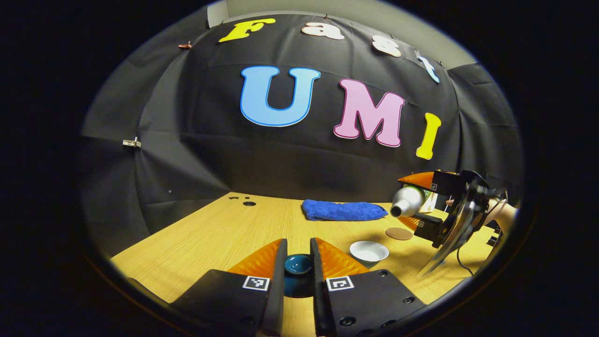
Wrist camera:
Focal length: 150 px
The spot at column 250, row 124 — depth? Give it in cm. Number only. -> 56.1
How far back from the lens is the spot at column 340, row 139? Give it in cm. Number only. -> 61.0
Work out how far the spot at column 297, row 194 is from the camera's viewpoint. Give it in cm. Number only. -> 68.1
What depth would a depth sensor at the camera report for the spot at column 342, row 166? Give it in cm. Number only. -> 64.5
